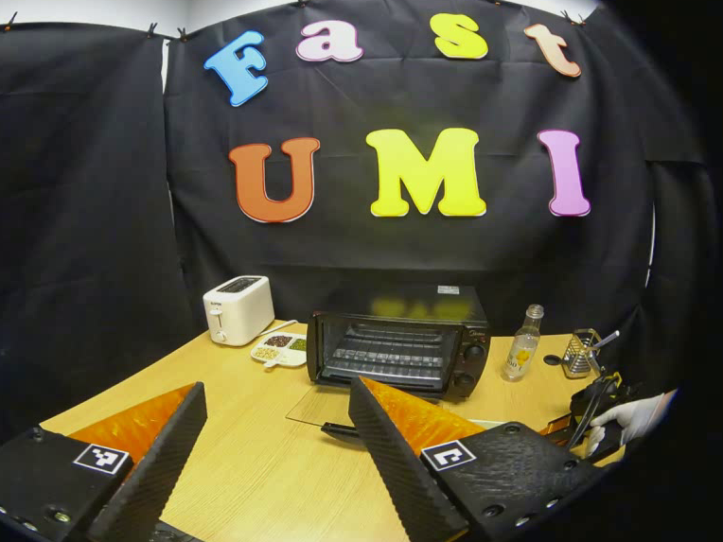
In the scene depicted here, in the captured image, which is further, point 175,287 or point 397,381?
point 175,287

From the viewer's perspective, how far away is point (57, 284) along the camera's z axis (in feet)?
1.739

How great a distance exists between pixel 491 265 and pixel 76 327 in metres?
1.248

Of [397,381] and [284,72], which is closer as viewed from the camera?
[397,381]

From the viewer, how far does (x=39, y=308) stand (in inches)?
18.78

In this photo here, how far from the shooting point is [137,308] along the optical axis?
0.778 meters

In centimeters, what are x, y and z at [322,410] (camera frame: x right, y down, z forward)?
(-5.6, 28.8, 49.8)

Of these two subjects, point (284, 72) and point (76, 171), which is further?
point (284, 72)

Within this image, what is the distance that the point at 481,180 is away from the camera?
2.555 ft

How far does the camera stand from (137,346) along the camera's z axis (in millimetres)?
784

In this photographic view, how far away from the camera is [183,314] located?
0.942m

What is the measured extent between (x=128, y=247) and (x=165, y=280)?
0.190 meters

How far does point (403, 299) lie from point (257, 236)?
1.763 ft

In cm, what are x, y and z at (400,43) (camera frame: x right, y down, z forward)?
(18.6, -76.7, 67.6)

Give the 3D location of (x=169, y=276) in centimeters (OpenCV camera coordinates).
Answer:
(-64.5, 2.9, 87.9)

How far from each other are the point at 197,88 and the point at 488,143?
97.9 centimetres

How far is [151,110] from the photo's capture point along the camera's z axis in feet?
2.337

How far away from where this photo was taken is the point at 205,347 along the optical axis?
0.684 meters

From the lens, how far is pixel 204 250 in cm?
92.5

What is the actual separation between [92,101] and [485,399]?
1.382 m

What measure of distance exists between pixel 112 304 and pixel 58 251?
0.264 m
